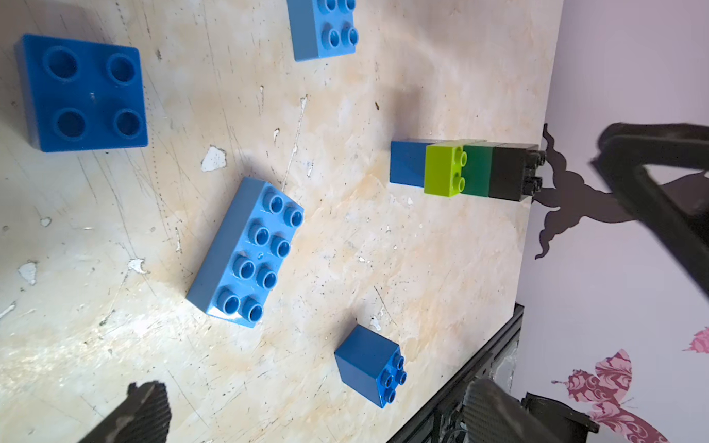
Operator: Quick one: point (x=364, y=25) or point (x=472, y=12), which is farther out from the camera? Use a full sentence.
Robot: Seen from the camera, of point (x=472, y=12) and point (x=364, y=25) the further one is point (x=472, y=12).
Operator: In three-dimensional space, how far apart are point (x=280, y=405) and point (x=78, y=45)? I need it in cm. Tell me briefly.
Robot: Going straight from point (x=280, y=405) to point (x=78, y=45) covers 21.3 centimeters.
Operator: Estimate the true distance between point (x=472, y=12) and point (x=515, y=189). I need it in cm. Tell me briefly.
Robot: The 3D distance between point (x=472, y=12) and point (x=515, y=189) comes to 21.9 centimeters.
Operator: What depth would a depth sensor at the camera report for point (x=649, y=440)? I need it in cm. Tell me briefly.
Robot: By my estimate, point (x=649, y=440) is 69.3 centimeters from the camera.
Operator: Please report the distance between the lens and point (x=280, y=405). I need it in cm. Use a full sentence.
Robot: The distance from the camera to point (x=280, y=405) comes out to 22.6 centimeters.
Operator: Report the depth value at point (x=515, y=189). I need it in cm. Tell me briefly.
Robot: The depth of point (x=515, y=189) is 23.1 centimeters.
Operator: camera to point (x=627, y=29) distance pls
I need it in cm. Tell me briefly.
Robot: In camera coordinates, point (x=627, y=29) has a depth of 64.2 centimeters.
Operator: Are the camera and point (x=78, y=45) more than 5 centimeters apart? Answer yes or no.
Robot: yes
